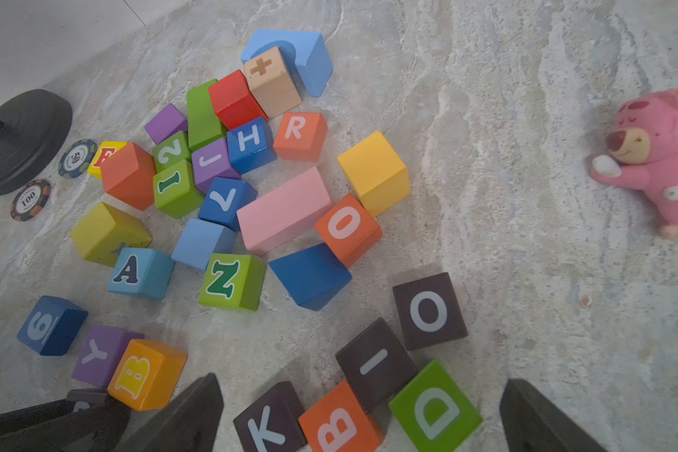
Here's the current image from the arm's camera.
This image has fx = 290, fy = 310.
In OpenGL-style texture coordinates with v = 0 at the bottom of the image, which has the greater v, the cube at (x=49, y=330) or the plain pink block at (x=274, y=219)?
the plain pink block
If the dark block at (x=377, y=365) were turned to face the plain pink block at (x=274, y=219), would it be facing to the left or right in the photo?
left
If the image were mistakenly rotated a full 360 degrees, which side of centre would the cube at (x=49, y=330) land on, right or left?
left
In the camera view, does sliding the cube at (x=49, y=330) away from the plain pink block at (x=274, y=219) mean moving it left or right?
left
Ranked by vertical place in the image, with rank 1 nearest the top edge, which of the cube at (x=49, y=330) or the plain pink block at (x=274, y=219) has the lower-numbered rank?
the plain pink block
